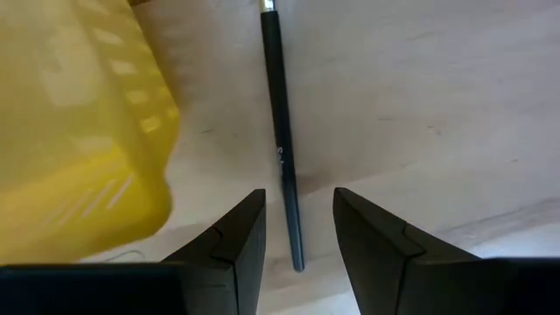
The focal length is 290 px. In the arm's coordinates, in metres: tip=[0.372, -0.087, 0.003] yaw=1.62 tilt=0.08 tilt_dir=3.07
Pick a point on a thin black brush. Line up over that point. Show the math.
Thin black brush: pixel (282, 139)
Going straight down, the gripper lands at: (301, 186)
Offset right in the image ≈ -0.009 m
Offset up in the image ≈ 0.022 m
Image right, in the arm's axes = (cos(yaw), sin(yaw)) = (cos(1.62), sin(1.62)) = (-0.049, 0.999)
Image up, in the arm's axes = (-sin(yaw), cos(yaw)) = (-0.999, -0.049)
Move = offset right · image right + offset up · image up = -0.009 · (-0.049, 0.999) + 0.022 · (-0.999, -0.049) = (-0.022, -0.010) m
Goal = tip + move = (0.372, -0.087) + (-0.022, -0.010) = (0.350, -0.097) m
Distance to move = √((-0.022)² + (-0.010)²) = 0.024 m
Lined up already (within 0.02 m)? 0.024 ≥ 0.02, so no
